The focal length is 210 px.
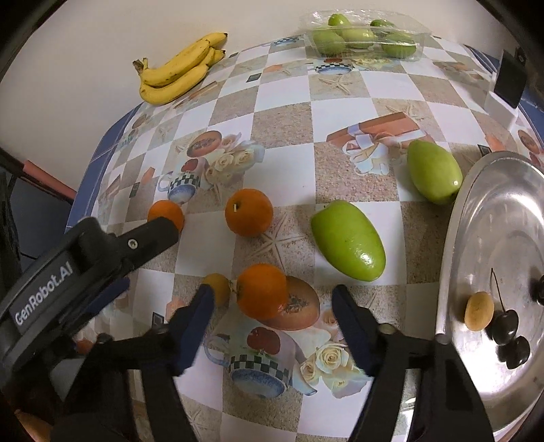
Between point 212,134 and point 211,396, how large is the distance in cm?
28.0

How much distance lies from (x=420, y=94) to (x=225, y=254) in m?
0.269

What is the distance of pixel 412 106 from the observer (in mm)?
147

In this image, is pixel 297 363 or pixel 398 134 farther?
pixel 398 134

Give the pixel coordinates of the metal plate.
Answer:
(490,211)

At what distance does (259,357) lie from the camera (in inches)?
5.35

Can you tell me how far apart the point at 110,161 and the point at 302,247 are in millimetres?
472

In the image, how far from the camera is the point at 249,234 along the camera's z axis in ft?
0.497

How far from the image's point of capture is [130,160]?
0.300 meters

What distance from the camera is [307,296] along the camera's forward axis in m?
0.139

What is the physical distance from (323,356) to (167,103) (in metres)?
0.475

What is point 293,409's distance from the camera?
0.113 metres

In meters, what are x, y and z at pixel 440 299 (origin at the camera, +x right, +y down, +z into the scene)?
(0.091, 0.035, 0.080)

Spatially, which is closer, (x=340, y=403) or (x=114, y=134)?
(x=340, y=403)

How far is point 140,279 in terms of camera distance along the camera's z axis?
0.202 m

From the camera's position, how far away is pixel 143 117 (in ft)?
1.162

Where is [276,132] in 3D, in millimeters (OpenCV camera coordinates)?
(6, -101, 191)

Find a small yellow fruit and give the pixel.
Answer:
(218, 287)

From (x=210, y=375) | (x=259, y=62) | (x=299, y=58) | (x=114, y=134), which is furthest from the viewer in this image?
(x=114, y=134)
